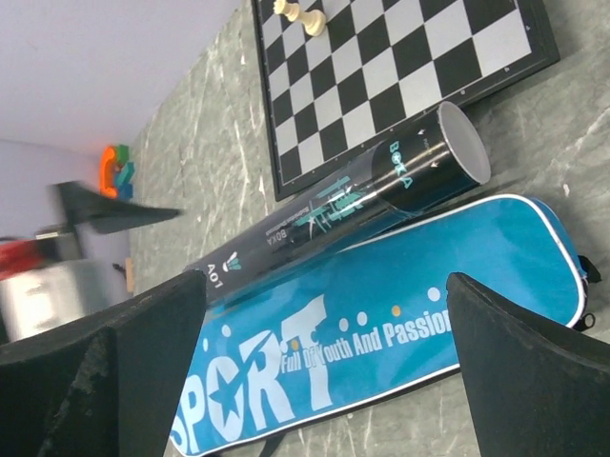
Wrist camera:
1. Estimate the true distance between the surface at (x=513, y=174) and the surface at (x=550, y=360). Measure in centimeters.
Approximately 25.8 cm.
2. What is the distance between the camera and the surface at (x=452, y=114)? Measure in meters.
Approximately 0.289 m.
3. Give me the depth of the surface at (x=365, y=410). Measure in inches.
Approximately 15.6 in.
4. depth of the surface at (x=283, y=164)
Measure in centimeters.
Approximately 48.0 cm.
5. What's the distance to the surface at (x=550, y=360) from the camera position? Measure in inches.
Approximately 2.8 in.
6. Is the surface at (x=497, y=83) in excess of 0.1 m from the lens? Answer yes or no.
Yes.
